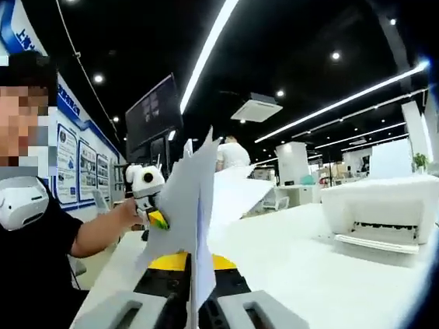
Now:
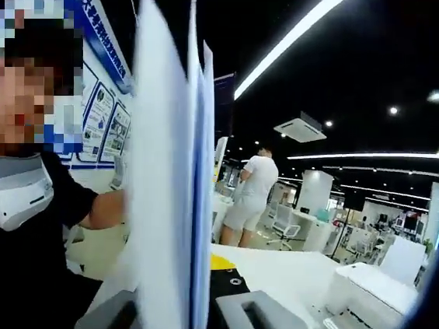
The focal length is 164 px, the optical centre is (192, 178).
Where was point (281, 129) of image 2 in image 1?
[238, 116]
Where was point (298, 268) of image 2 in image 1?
[293, 217]
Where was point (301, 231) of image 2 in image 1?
[292, 201]
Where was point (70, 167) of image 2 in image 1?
hidden
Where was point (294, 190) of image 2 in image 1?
[273, 171]
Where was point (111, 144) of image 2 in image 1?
[85, 181]
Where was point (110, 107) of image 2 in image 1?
[74, 146]
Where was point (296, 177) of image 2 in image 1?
[270, 157]
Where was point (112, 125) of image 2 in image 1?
[81, 163]
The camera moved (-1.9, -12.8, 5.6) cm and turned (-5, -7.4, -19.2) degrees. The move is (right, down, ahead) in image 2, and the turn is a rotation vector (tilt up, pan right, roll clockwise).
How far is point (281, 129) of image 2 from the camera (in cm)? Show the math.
Same point in image 1: (238, 116)
Lens distortion: too large to triangulate
Depth by eye ≈ 313.3 cm
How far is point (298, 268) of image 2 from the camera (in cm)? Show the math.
Same point in image 1: (293, 217)
Lens distortion: too large to triangulate
Depth by eye ≈ 55.7 cm
